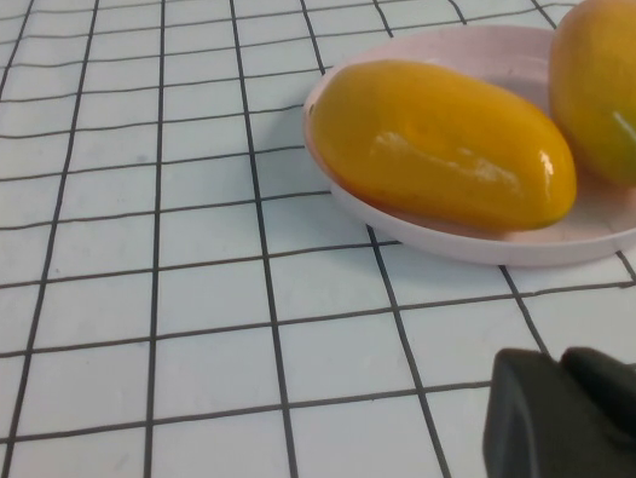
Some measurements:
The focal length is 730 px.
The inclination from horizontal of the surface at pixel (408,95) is 13 deg.
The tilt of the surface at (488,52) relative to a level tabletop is 49 deg.
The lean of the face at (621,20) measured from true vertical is 82 deg.
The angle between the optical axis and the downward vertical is 49 deg.
